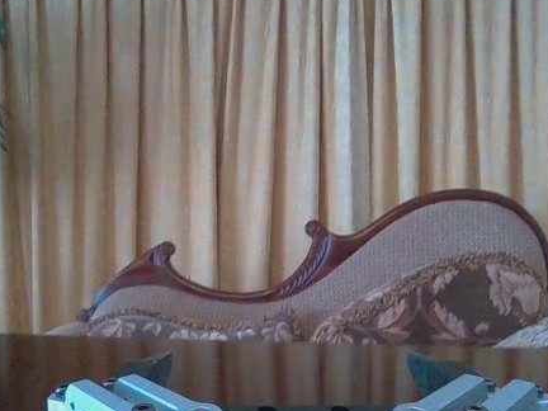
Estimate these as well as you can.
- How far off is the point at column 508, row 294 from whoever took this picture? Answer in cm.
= 142.6
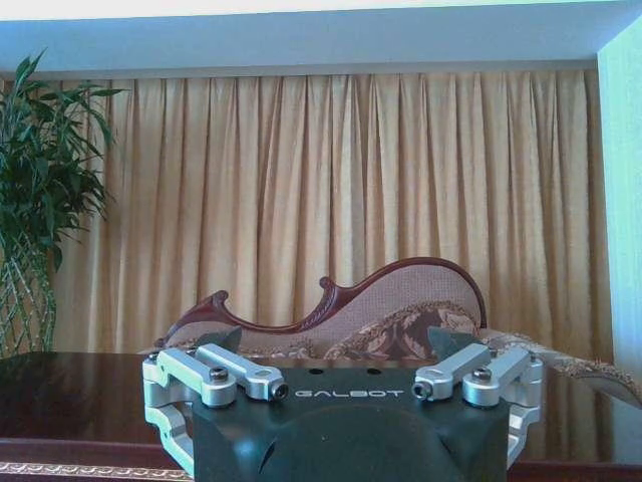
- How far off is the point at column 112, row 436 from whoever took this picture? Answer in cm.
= 47.6
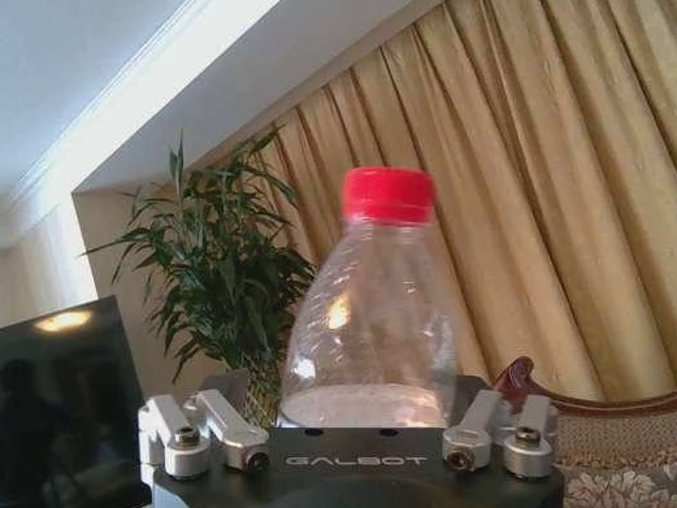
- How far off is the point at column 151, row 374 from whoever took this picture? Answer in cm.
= 261.3
